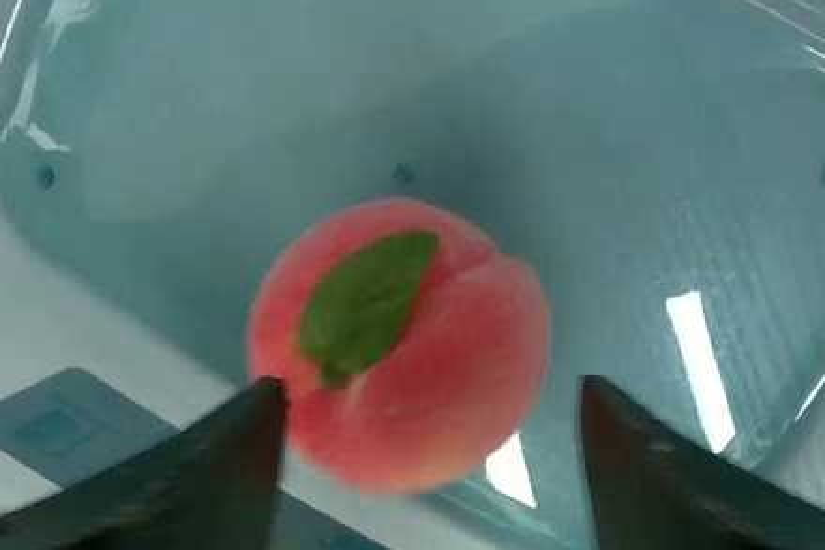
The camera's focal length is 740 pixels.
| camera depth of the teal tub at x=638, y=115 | 230 mm |
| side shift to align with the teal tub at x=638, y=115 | right 63 mm |
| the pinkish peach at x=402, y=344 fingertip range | 13 mm |
